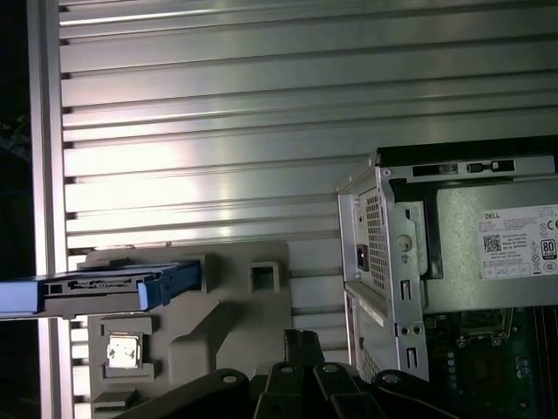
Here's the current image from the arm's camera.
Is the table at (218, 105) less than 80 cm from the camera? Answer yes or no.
Yes.

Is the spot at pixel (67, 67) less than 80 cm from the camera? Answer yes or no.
Yes.

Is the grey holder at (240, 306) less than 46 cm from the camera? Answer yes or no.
Yes.

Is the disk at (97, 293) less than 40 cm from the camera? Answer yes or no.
Yes.

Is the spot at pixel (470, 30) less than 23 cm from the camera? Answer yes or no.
No.

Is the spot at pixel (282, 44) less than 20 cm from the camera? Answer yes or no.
No.

